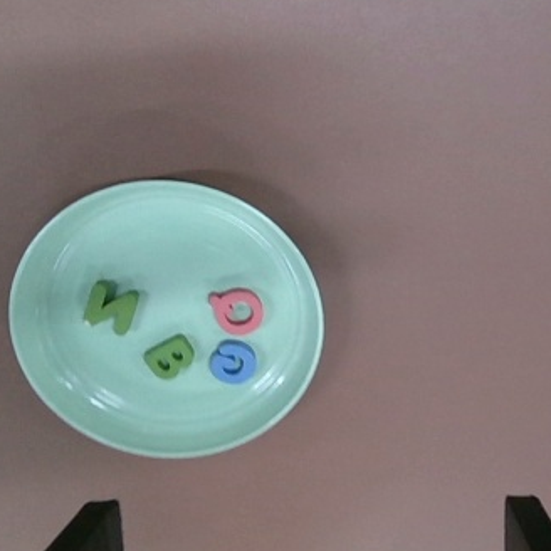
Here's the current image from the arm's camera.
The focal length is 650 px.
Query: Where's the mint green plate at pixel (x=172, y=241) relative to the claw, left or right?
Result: Pretty sure it's left.
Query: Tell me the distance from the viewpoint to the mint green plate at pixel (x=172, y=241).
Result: Approximately 42.1 cm.
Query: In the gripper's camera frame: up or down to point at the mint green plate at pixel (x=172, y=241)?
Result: That's a move up.
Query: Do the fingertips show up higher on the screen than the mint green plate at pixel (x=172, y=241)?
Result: No.
